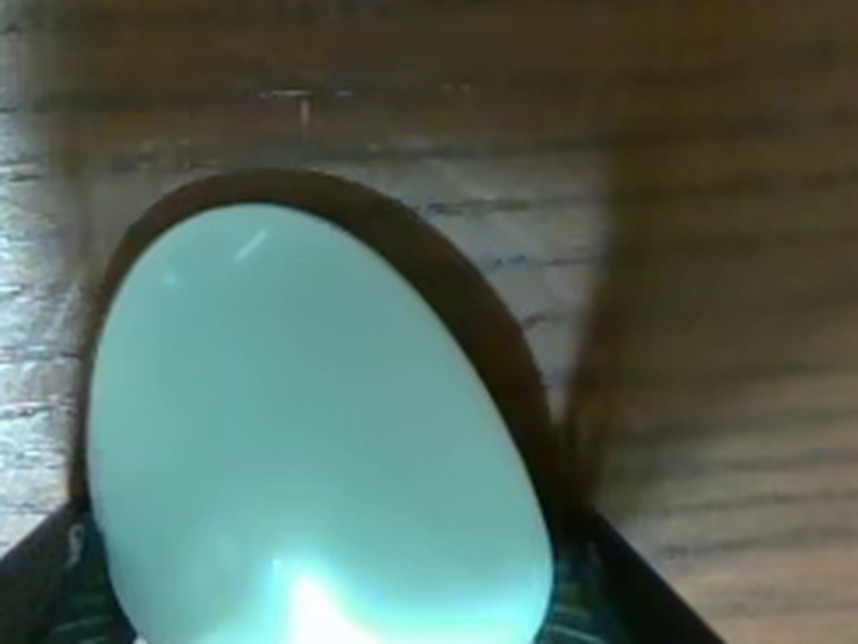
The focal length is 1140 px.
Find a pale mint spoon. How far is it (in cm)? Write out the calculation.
Pixel: (309, 484)
Endpoints: (104, 336), (526, 642)
Span in the image = √((526 - 104)² + (642 - 336)²) = 521 px
Physical span ≈ 4.1 cm
Depth = focal length × physical span / span in the image = 1140 × 4.1 / 521 = 9.0 cm
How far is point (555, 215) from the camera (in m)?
0.08
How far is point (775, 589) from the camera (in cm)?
9.8
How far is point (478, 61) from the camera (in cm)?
7.3
